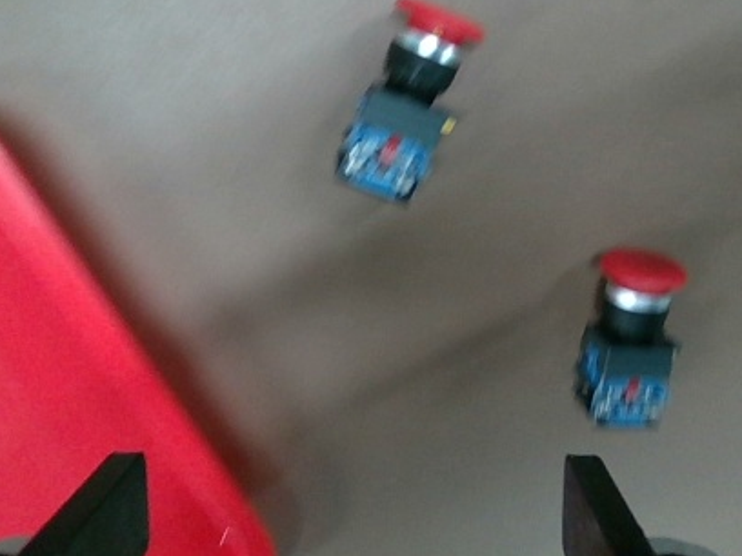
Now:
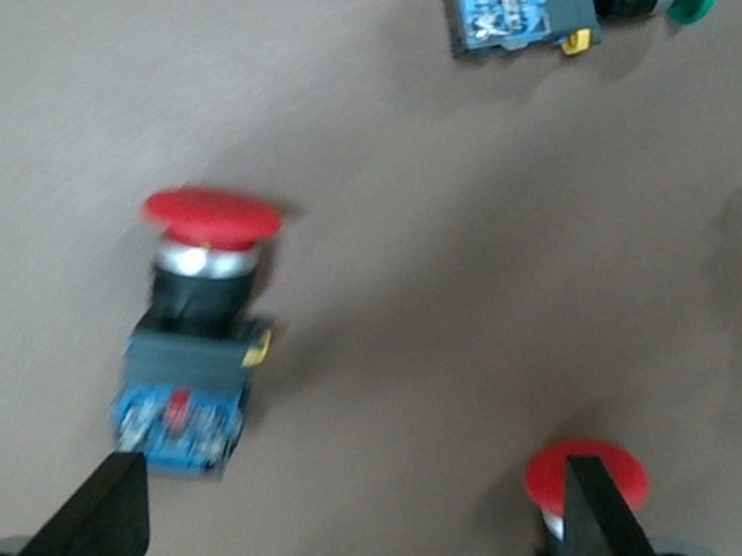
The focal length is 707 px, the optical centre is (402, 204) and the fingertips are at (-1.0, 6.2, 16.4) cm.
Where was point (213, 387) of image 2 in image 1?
[417, 141]
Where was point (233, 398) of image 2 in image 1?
[428, 152]
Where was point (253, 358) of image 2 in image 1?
[447, 128]
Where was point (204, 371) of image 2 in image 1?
[414, 127]
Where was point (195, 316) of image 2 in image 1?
[418, 87]
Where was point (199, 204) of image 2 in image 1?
[437, 7]
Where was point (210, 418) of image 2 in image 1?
[409, 162]
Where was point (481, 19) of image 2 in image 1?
out of view
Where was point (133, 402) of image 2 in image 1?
[362, 137]
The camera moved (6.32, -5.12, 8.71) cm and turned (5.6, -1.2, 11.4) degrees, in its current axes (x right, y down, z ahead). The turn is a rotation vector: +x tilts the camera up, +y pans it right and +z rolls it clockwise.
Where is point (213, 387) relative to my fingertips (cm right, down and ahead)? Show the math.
Same point in image 1: (417, 141)
Lens distortion: small
With the camera's turn undone = (417, 141) rotated by (-5.6, 1.2, -11.4) degrees = (426, 207)
Disparity in x = 426 - 213 = 213 px
Pixels from centre = 426 - 402 = 24 px
Depth = (focal length * move right - pixels from centre * move ahead) / disparity = (707 * 6.32 - 24 * 8.71) / 213 = (4468.24 - 209.04) / 213 = 4259.2 / 213 = 20.0 cm
Right of the camera = (x - centre x) * depth / focal length = (213 - 402) * 20.0 / 707 = -5.3 cm
Down from the camera = (y - centre y) * depth / focal length = (387 - 204) * 20.0 / 707 = 5.2 cm
From the fingertips = (right, down, depth) - fingertips = (-5.3, 5.2, 20.0) - (-1.0, 6.2, 16.4) = (-4.3, -1.0, 3.6) cm
Is that point where the fingertips would close? no
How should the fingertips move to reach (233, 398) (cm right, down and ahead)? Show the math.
Same point in image 1: (428, 152)
Lens distortion: small
With the camera's turn undone = (428, 152) rotated by (-5.6, 1.2, -11.4) degrees = (439, 215)
Disparity in x = 439 - 233 = 206 px
Pixels from centre = 439 - 402 = 37 px
Depth = (focal length * move right - pixels from centre * move ahead) / disparity = (707 * 6.32 - 37 * 8.71) / 206 = (4468.24 - 322.27) / 206 = 4145.97 / 206 = 20.1 cm
Right of the camera = (x - centre x) * depth / focal length = (233 - 402) * 20.1 / 707 = -4.8 cm
Down from the camera = (y - centre y) * depth / focal length = (398 - 204) * 20.1 / 707 = 5.5 cm
From the fingertips = (right, down, depth) - fingertips = (-4.8, 5.5, 20.1) - (-1.0, 6.2, 16.4) = (-3.8, -0.7, 3.7) cm
Is that point where the fingertips would close? no
